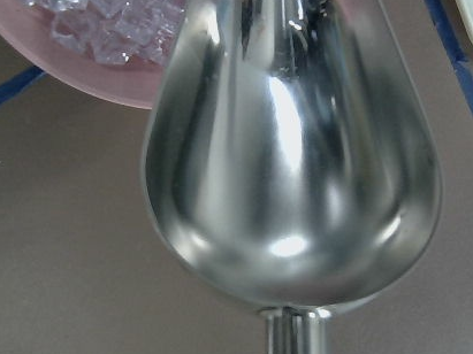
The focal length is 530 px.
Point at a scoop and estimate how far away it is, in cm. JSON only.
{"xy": [292, 174], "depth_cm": 12.6}
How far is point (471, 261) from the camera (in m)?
0.411
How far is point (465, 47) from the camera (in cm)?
35.9
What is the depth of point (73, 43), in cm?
27.6
